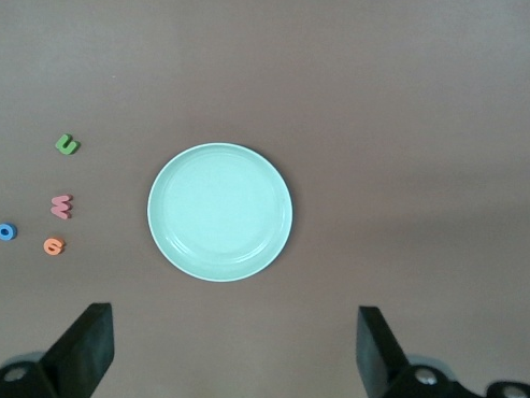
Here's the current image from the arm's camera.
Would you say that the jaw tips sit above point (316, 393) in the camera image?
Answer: Yes.
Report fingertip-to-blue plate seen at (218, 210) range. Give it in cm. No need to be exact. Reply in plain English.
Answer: Around 43 cm to the blue plate seen at (218, 210).
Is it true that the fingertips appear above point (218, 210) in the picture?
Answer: No.
